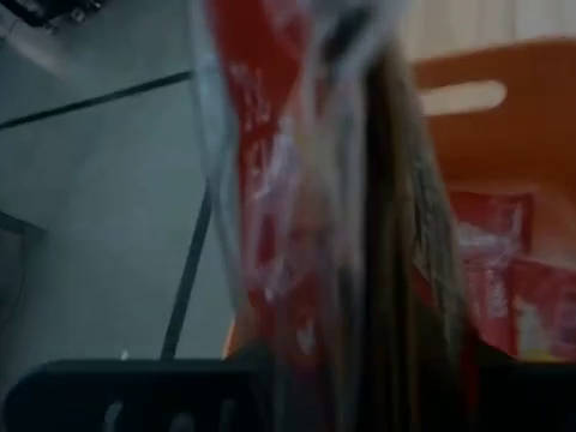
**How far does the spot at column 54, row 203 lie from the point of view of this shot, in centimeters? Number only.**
235.9

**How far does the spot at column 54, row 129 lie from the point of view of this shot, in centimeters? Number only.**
276.1

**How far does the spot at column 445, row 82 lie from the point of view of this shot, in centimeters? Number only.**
21.1

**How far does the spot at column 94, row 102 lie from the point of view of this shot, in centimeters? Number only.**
264.2

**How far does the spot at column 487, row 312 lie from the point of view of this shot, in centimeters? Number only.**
21.4

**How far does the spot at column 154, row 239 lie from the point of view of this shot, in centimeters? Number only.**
180.4

